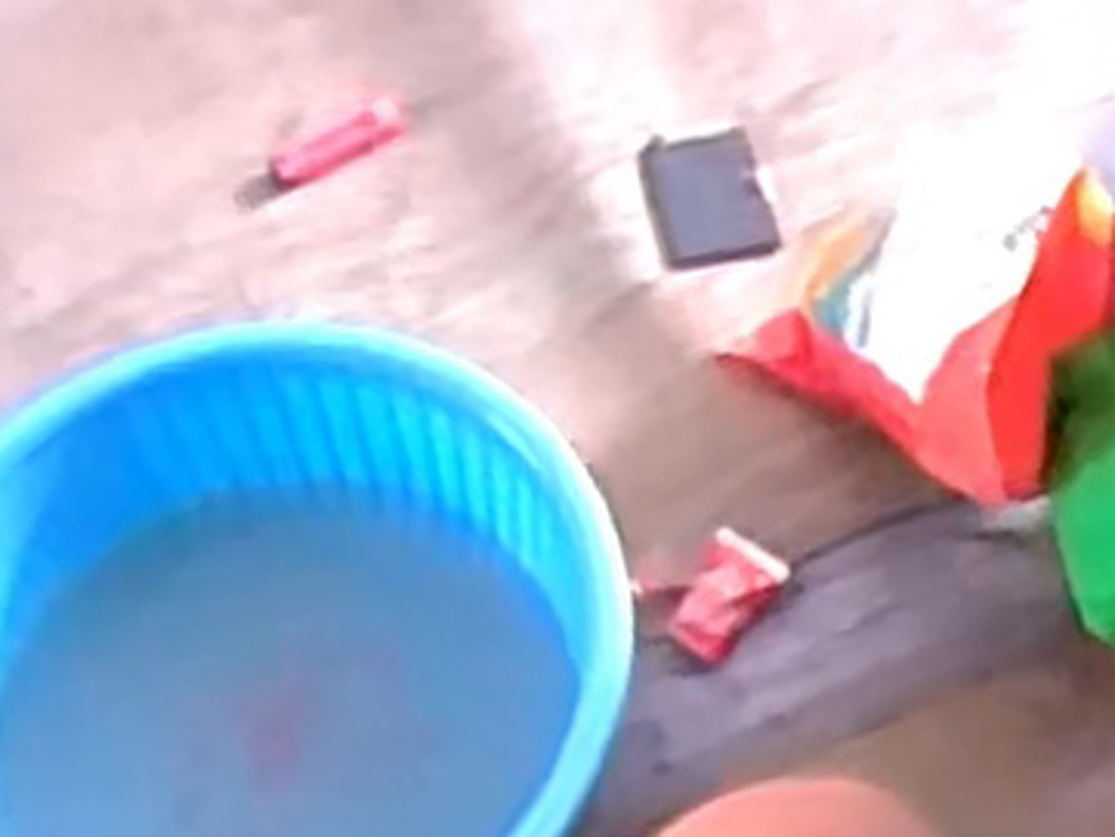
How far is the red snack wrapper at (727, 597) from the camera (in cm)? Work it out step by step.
Edges: (760, 545), (691, 662)
Real span ~ 6.7 cm
Apparent span = sqrt((760 - 691)**2 + (662 - 545)**2) = 136 px
Focal length ~ 2270 px
Depth = focal length * real span / apparent span = 2270 * 6.7 / 136 = 111.8 cm
